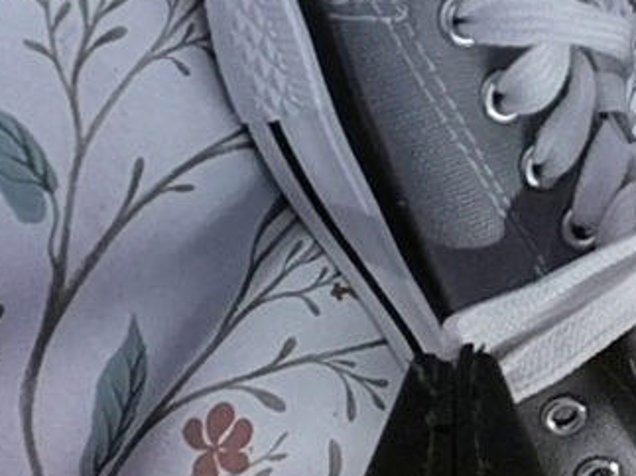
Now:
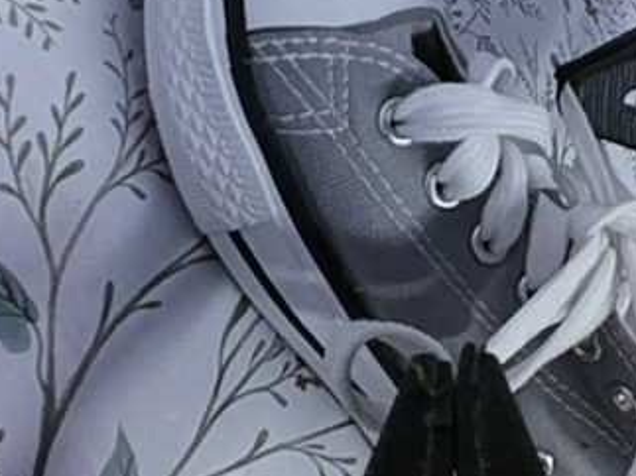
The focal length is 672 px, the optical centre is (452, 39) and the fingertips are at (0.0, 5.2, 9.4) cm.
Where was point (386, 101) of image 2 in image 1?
out of view
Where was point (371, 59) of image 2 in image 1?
out of view
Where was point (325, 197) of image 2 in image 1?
[374, 92]
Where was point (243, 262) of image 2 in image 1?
[281, 156]
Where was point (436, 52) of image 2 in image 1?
out of view
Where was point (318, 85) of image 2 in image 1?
out of view
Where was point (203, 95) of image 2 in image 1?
out of view
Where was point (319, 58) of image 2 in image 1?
out of view
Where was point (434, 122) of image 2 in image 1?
[500, 24]
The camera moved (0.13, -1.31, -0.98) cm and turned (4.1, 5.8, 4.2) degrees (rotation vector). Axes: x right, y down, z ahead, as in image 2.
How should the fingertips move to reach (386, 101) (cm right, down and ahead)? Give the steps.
Same point in image 1: out of view, so can't triangulate
Estimated depth ≈ 12.9 cm
Right of the camera = (x − centre x) × depth ÷ focal length = (386 − 452) × 12.9 ÷ 672 = -1.3 cm
Down from the camera = (y − centre y) × depth ÷ focal length = (101 − 39) × 12.9 ÷ 672 = 1.2 cm
From the fingertips = (right, down, depth) − fingertips = (-1.3, 1.2, 12.9) − (0.0, 5.2, 9.4) = (-1.3, -4.0, 3.5) cm
Would the fingertips close on that exact spot? no
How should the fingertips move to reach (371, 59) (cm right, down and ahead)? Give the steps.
Same point in image 1: out of view, so can't triangulate
Estimated depth ≈ 13.1 cm
Right of the camera = (x − centre x) × depth ÷ focal length = (371 − 452) × 13.1 ÷ 672 = -1.6 cm
Down from the camera = (y − centre y) × depth ÷ focal length = (59 − 39) × 13.1 ÷ 672 = 0.4 cm
From the fingertips = (right, down, depth) − fingertips = (-1.6, 0.4, 13.1) − (0.0, 5.2, 9.4) = (-1.6, -4.8, 3.7) cm
Would the fingertips close on that exact spot? no
